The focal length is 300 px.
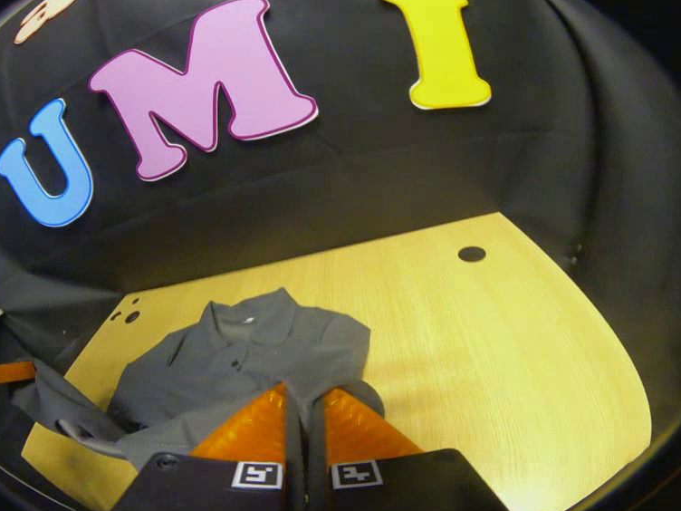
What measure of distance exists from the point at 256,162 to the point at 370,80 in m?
0.254

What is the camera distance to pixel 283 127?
42.6 centimetres

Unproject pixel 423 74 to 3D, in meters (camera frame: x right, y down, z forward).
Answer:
(0.149, -0.331, 0.378)

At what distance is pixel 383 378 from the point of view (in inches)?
13.01

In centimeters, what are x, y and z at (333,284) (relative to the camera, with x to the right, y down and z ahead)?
(-1.2, 6.2, 53.6)

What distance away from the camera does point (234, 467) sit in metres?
0.059

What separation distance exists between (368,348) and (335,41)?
51.0cm

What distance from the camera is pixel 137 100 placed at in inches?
13.27

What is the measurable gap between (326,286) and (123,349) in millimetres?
500

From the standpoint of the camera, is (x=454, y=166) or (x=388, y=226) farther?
(x=388, y=226)

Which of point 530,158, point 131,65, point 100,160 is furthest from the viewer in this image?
point 530,158

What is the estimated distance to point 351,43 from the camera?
33.6cm

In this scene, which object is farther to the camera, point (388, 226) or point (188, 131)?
point (388, 226)

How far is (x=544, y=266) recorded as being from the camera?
0.405 m

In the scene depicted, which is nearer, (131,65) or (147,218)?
(131,65)

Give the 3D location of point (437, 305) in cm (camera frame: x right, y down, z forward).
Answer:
(14.9, 8.4, 41.7)

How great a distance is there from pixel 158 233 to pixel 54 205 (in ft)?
0.952

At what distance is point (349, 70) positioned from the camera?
369 millimetres

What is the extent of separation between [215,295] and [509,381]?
0.589m

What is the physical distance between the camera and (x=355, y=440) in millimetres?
86

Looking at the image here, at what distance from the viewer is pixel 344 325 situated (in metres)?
0.395

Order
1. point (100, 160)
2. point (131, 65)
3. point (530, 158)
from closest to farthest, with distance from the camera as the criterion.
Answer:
point (131, 65) < point (100, 160) < point (530, 158)

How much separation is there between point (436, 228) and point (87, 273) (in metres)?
0.899
